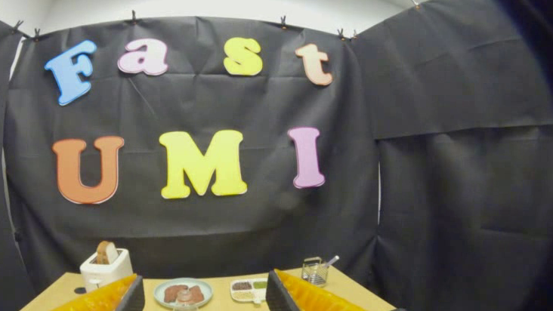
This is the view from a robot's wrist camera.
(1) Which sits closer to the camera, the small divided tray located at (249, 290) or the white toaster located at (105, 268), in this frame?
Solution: white toaster
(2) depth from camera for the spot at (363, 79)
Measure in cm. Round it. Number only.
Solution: 136
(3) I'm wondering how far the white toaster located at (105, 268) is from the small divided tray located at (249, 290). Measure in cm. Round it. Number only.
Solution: 47
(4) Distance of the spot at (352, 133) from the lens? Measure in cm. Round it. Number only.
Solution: 126
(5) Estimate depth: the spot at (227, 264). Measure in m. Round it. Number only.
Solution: 0.90
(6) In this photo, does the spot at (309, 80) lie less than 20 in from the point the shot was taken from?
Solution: Nope
